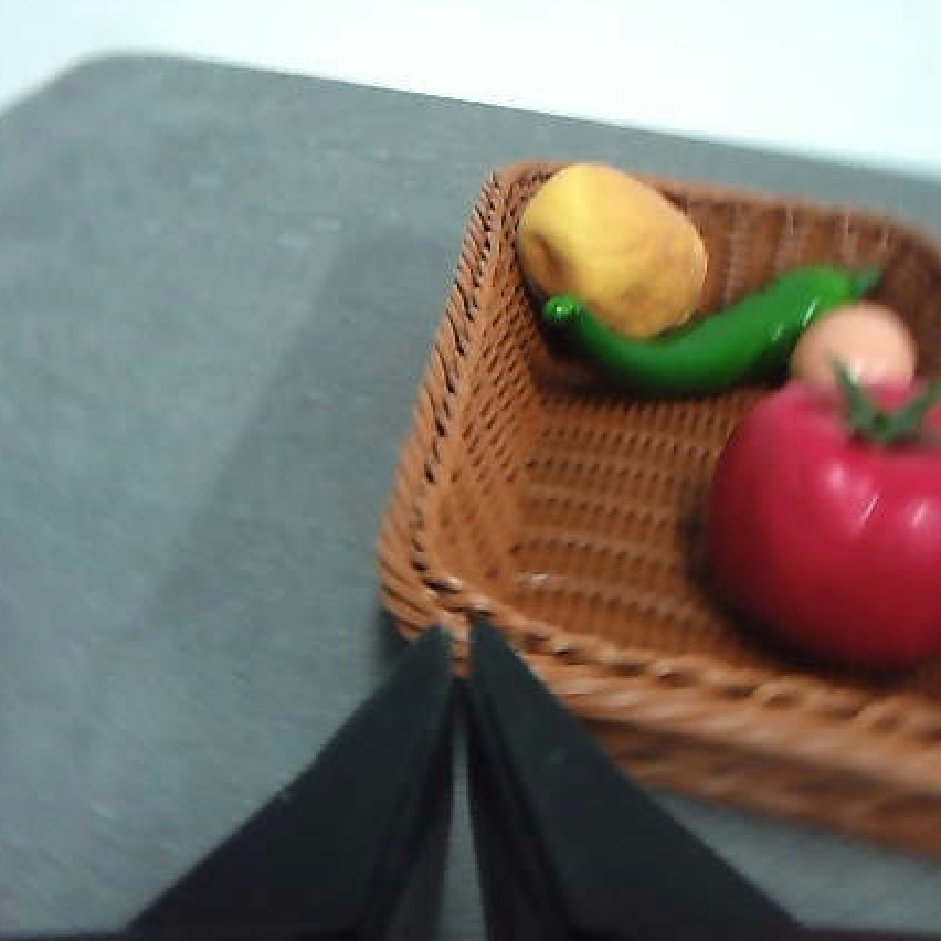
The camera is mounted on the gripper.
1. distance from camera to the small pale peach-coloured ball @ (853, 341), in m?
0.367 meters
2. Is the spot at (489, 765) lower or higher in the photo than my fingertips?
lower
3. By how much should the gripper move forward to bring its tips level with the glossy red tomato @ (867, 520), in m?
0.114 meters
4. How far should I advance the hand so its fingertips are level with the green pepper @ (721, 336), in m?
0.263 meters
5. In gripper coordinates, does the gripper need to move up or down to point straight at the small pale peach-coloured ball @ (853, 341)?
down
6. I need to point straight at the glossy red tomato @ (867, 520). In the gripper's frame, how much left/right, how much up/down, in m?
right: 0.097 meters, then down: 0.039 meters
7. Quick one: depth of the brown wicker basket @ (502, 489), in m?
0.305 meters
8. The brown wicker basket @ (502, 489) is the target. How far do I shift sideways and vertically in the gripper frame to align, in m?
right: 0.012 meters, then down: 0.058 meters
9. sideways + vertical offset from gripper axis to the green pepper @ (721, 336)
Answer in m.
right: 0.098 meters, then down: 0.036 meters
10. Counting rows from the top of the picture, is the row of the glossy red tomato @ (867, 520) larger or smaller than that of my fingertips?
smaller
